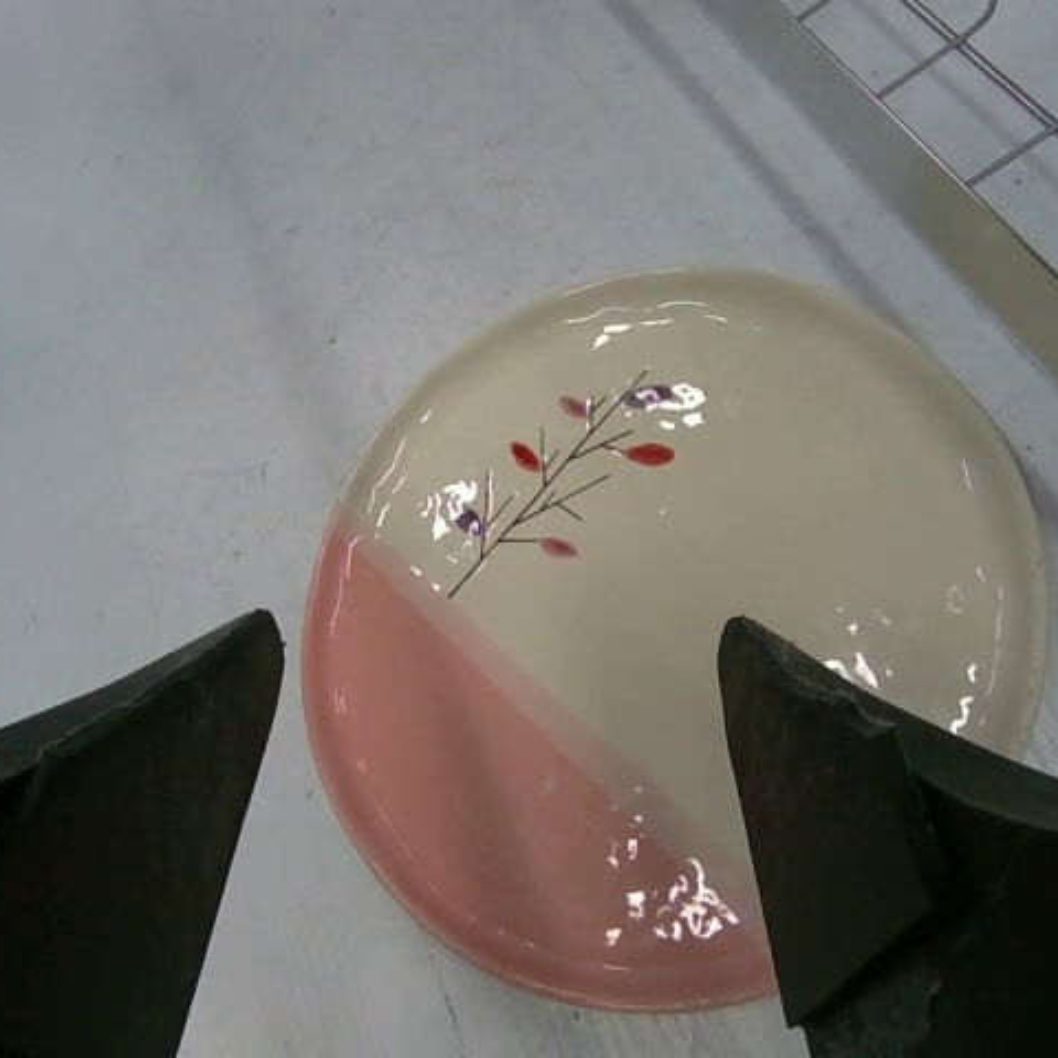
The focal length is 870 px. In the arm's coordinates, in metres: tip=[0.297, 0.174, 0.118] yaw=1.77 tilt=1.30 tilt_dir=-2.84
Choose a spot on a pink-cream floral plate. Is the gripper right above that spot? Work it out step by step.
Pink-cream floral plate: at (668, 452)
Where the gripper would land: (644, 735)
Gap right in the image ≈ 0.012 m
Gap up in the image ≈ 0.084 m
Image right, in the arm's axes = (cos(yaw), sin(yaw)) = (cos(1.77), sin(1.77)) = (-0.198, 0.980)
Image up, in the arm's axes = (-sin(yaw), cos(yaw)) = (-0.980, -0.198)
Move = gap right · image right + gap up · image up = 0.012 · (-0.198, 0.980) + 0.084 · (-0.980, -0.198) = (-0.085, -0.005) m
Goal = tip + move = (0.297, 0.174) + (-0.085, -0.005) = (0.212, 0.169) m
Distance to move = √((-0.085)² + (-0.005)²) = 0.085 m
Lined up (within 0.02 m)? 0.085 ≥ 0.02, so no
